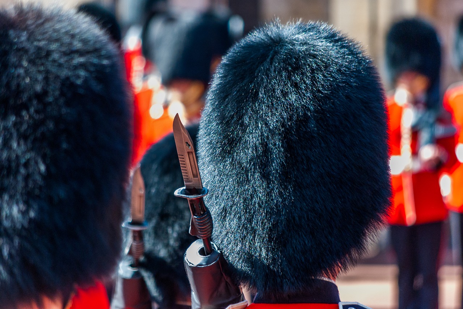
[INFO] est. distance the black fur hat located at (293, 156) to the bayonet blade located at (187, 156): 0.6 ft
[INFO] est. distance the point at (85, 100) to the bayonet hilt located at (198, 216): 1.0 ft
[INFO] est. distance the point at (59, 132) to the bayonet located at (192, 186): 0.8 ft
